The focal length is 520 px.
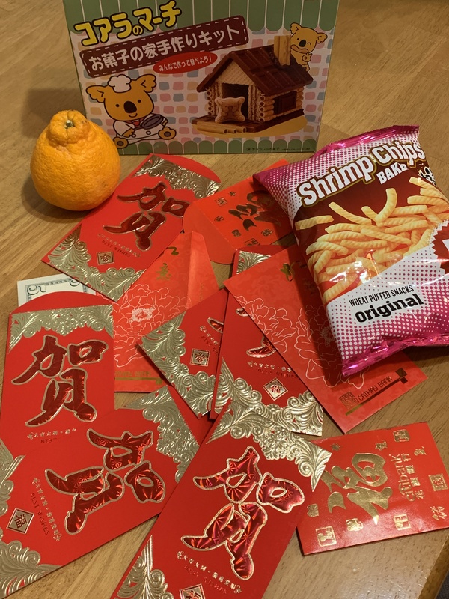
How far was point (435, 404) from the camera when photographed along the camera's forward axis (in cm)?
63

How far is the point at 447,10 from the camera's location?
3.61 feet

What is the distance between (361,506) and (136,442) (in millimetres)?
250

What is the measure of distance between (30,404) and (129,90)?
18.1 inches

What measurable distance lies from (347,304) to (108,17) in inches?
19.0

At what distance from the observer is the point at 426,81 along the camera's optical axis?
983 millimetres

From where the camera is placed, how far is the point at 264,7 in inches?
27.0

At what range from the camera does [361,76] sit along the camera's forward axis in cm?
98

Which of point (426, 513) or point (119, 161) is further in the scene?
point (119, 161)

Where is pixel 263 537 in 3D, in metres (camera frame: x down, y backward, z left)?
(0.24, -0.53, -0.04)

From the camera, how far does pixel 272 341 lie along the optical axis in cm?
65

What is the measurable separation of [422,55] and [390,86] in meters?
0.13

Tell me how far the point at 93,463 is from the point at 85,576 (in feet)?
0.36

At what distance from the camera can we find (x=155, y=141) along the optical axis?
83 centimetres

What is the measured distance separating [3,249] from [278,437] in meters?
0.47

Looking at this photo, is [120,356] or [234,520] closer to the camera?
[234,520]

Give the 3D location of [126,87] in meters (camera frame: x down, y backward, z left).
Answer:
(-0.30, -0.76, 0.14)

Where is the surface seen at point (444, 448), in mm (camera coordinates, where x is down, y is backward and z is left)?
(169, -598, -250)

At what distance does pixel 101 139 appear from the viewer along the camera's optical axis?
709 millimetres

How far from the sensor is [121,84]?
751mm
